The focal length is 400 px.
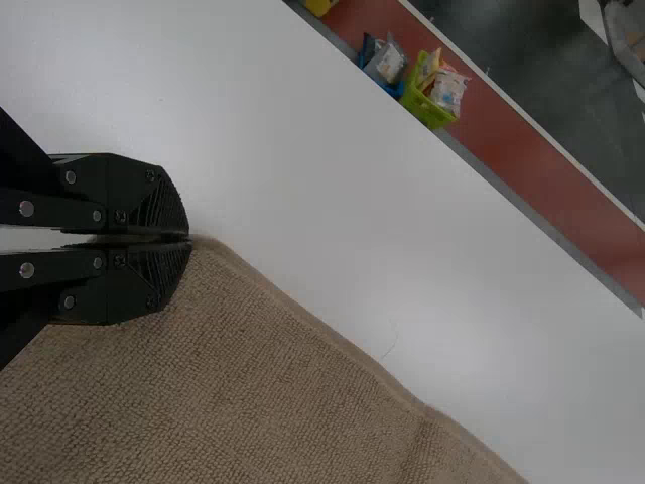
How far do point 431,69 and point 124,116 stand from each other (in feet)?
5.598

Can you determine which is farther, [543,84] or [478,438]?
[543,84]

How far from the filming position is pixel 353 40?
1.976 m

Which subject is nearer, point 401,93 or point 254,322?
point 254,322

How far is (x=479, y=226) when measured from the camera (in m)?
0.348

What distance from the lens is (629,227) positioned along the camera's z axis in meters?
2.758

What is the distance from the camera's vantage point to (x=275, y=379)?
0.202m

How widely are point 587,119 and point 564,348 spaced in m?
3.868

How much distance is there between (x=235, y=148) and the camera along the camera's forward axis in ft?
0.826

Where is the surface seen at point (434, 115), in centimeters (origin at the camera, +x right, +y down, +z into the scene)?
(50.0, -54.3, 174.5)

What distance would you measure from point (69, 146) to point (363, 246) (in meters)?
0.180

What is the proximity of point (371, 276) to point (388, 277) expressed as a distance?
0.015 m

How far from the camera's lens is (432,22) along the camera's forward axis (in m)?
2.601

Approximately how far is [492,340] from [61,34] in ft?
1.128

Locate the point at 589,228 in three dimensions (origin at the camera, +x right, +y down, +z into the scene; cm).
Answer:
(164.7, -6.0, 241.7)

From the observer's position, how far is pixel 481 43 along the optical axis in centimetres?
289.0

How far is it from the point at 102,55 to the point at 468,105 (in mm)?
2399

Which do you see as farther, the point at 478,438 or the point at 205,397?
the point at 478,438

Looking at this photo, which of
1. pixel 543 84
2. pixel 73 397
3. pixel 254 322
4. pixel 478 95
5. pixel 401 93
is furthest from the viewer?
pixel 543 84

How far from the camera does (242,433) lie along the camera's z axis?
18.5 cm

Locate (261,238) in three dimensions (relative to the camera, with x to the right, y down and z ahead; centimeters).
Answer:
(-3.5, 0.0, 23.3)

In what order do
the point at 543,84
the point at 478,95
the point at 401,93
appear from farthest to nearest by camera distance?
1. the point at 543,84
2. the point at 478,95
3. the point at 401,93

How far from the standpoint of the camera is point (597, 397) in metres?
0.326
